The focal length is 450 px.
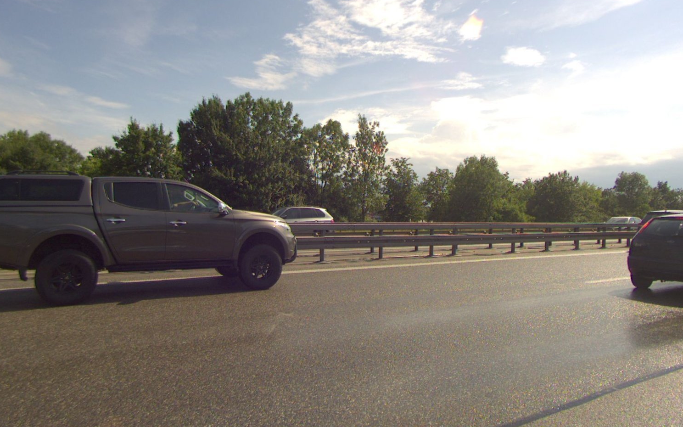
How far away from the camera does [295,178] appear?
4021 centimetres

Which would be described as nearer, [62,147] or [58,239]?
[58,239]

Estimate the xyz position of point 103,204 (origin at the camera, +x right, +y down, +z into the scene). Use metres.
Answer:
(-3.56, -0.13, 6.62)

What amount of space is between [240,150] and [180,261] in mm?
30455

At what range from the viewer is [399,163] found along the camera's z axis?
59367 mm

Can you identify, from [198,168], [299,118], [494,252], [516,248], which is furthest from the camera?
[299,118]

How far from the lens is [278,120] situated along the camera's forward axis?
39.4m

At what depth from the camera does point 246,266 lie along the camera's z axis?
7804 millimetres

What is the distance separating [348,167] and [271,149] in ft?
39.4

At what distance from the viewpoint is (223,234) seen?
25.7 ft

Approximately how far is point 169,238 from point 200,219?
58 cm

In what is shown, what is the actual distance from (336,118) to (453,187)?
1775 centimetres

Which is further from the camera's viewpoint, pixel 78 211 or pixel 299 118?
pixel 299 118

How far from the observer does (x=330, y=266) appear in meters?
10.7

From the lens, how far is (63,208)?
6317mm

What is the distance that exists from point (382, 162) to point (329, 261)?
33.6m

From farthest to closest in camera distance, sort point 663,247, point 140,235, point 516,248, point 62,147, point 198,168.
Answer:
1. point 62,147
2. point 198,168
3. point 516,248
4. point 663,247
5. point 140,235

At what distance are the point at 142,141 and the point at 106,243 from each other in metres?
29.9

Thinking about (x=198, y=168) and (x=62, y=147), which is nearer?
(x=198, y=168)

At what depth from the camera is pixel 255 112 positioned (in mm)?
39801

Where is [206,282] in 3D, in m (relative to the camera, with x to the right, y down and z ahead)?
(-2.47, 1.22, 8.21)

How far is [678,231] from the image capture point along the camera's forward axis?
8069 mm

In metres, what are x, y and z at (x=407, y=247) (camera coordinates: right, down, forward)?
(2.34, 1.17, 16.32)
